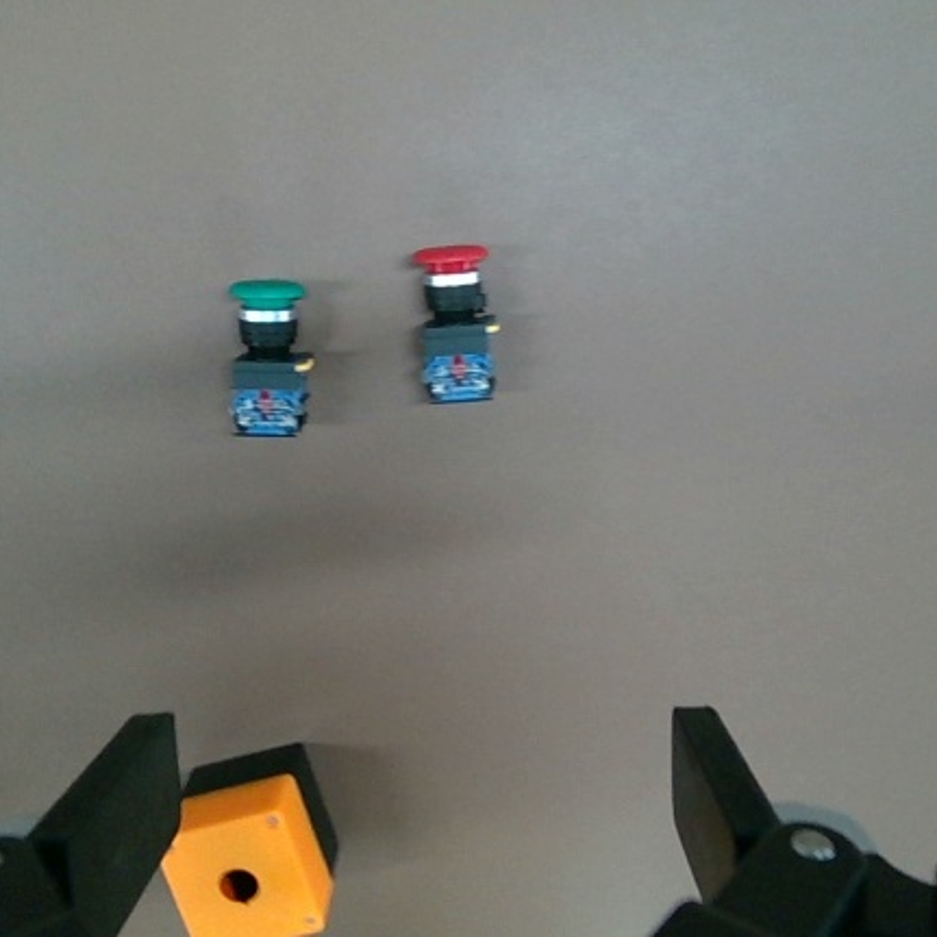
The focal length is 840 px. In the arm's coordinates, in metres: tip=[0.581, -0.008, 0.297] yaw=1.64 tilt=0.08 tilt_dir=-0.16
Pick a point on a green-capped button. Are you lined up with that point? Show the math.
Green-capped button: at (266, 294)
Spot straight below the gripper: (465, 422)
Offset right in the picture ≈ -0.096 m
Offset up in the picture ≈ 0.073 m
Picture right, in the arm's axes = (cos(yaw), sin(yaw)) = (cos(1.64), sin(1.64)) = (-0.069, 0.998)
Picture up, in the arm's axes = (-sin(yaw), cos(yaw)) = (-0.998, -0.069)
Move = offset right × picture right + offset up × picture up = -0.096 × (-0.069, 0.998) + 0.073 × (-0.998, -0.069) = (-0.066, -0.101) m
Target = tip + move = (0.581, -0.008) + (-0.066, -0.101) = (0.515, -0.109) m
Distance to move = √((-0.066)² + (-0.101)²) = 0.121 m
Lined up (within 0.02 m)? 0.121 ≥ 0.02, so no
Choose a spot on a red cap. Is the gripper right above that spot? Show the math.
Red cap: at (448, 257)
Spot straight below the gripper: (465, 422)
Offset right in the picture ≈ -0.006 m
Offset up in the picture ≈ 0.090 m
Picture right, in the arm's axes = (cos(yaw), sin(yaw)) = (cos(1.64), sin(1.64)) = (-0.069, 0.998)
Picture up, in the arm's axes = (-sin(yaw), cos(yaw)) = (-0.998, -0.069)
Move = offset right × picture right + offset up × picture up = -0.006 × (-0.069, 0.998) + 0.090 × (-0.998, -0.069) = (-0.089, -0.012) m
Target = tip + move = (0.581, -0.008) + (-0.089, -0.012) = (0.492, -0.020) m
Distance to move = √((-0.089)² + (-0.012)²) = 0.090 m
Lined up (within 0.02 m)? 0.090 ≥ 0.02, so no
